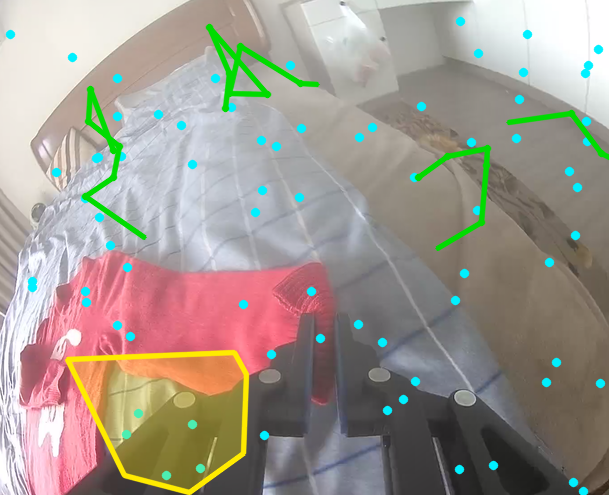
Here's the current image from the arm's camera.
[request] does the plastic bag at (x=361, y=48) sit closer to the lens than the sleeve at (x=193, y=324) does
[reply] no
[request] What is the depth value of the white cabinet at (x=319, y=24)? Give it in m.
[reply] 1.035
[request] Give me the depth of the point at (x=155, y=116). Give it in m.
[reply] 1.060
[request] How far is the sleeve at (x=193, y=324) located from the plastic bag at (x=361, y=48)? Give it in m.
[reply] 1.463
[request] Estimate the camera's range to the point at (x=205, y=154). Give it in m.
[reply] 0.406
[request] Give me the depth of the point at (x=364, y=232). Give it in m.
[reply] 0.201
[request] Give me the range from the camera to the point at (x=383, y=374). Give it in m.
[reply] 0.074
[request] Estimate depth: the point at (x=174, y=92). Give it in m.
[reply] 1.083
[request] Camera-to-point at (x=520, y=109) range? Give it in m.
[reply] 1.053
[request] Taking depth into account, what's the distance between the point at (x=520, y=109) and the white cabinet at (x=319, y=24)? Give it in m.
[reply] 1.188
